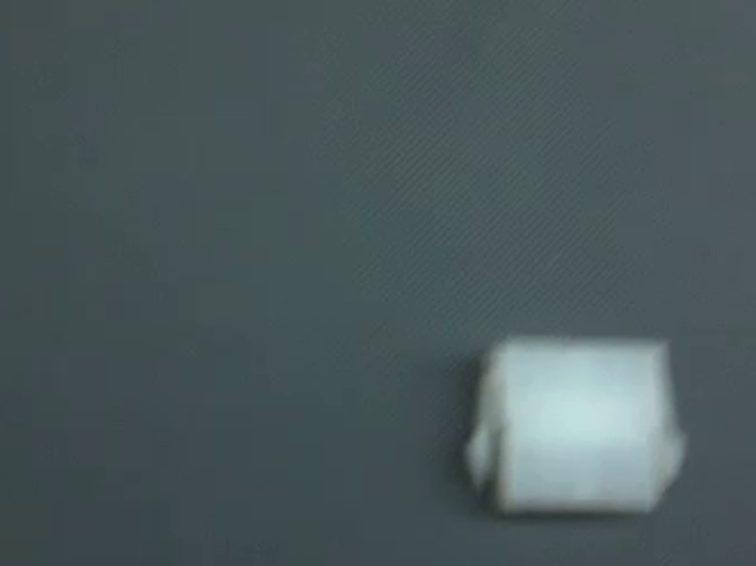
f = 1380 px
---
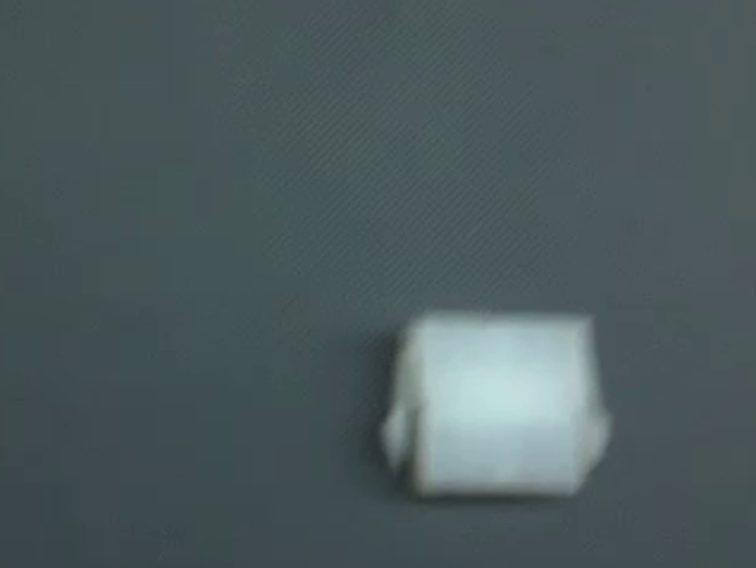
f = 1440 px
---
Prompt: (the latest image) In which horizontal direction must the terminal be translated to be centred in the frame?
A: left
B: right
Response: A

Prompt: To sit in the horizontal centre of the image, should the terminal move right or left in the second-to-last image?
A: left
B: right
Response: A

